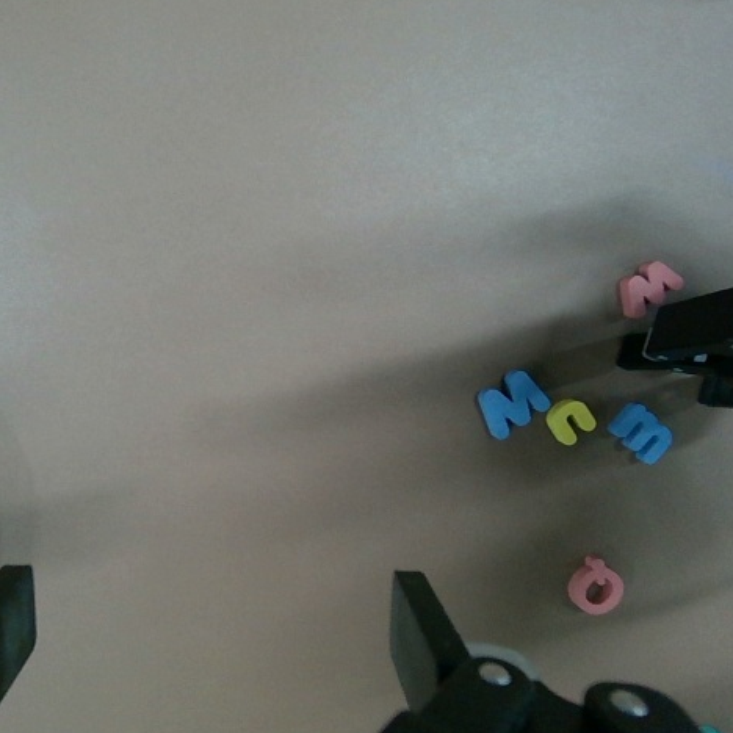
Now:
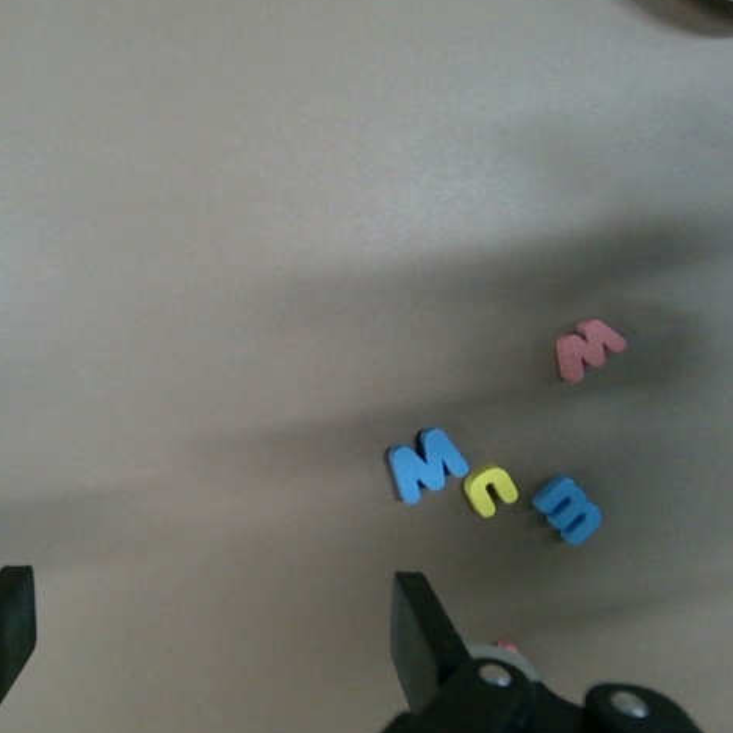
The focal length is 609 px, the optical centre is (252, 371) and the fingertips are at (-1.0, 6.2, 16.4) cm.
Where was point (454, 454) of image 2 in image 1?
[537, 392]
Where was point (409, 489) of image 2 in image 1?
[499, 426]
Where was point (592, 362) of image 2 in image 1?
[653, 300]
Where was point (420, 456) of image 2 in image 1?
[506, 396]
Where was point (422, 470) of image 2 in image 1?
[509, 409]
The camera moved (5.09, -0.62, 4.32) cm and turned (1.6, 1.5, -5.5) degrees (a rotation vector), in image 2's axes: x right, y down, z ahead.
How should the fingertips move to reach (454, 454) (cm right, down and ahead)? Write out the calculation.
Match in image 1: (537, 392)
Lens distortion: small
Without the rotation = (537, 392) rotated by (-1.6, -1.5, 5.5) degrees = (514, 435)
Parallax in x = 514 − 454 = 60 px
Pixels from centre = 514 − 252 = 262 px
Depth = (focal length × move right − pixels from centre × move ahead) ÷ parallax = (609 × 5.09 − 262 × 4.32) ÷ 60 = (3099.81 − 1131.84) ÷ 60 = 1967.97 ÷ 60 = 32.8 cm
Right of the camera = (x − centre x) × depth ÷ focal length = (454 − 252) × 32.8 ÷ 609 = 10.9 cm
Down from the camera = (y − centre y) × depth ÷ focal length = (454 − 371) × 32.8 ÷ 609 = 4.5 cm
Offset = (right, down, depth) − fingertips = (10.9, 4.5, 32.8) − (-1.0, 6.2, 16.4) = (11.9, -1.7, 16.4) cm
Would the fingertips close on that exact spot? no
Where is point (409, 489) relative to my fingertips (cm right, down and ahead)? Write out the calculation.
Match in image 1: (499, 426)
Lens distortion: small
Without the rotation = (499, 426) rotated by (-1.6, -1.5, 5.5) degrees = (474, 465)
Parallax in x = 474 − 409 = 65 px
Pixels from centre = 474 − 252 = 222 px
Depth = (focal length × move right − pixels from centre × move ahead) ÷ parallax = (609 × 5.09 − 222 × 4.32) ÷ 65 = (3099.81 − 959.04) ÷ 65 = 2140.77 ÷ 65 = 32.9 cm
Right of the camera = (x − centre x) × depth ÷ focal length = (409 − 252) × 32.9 ÷ 609 = 8.5 cm
Down from the camera = (y − centre y) × depth ÷ focal length = (489 − 371) × 32.9 ÷ 609 = 6.4 cm
Offset = (right, down, depth) − fingertips = (8.5, 6.4, 32.9) − (-1.0, 6.2, 16.4) = (9.5, 0.2, 16.5) cm
Would the fingertips close on that exact spot? no
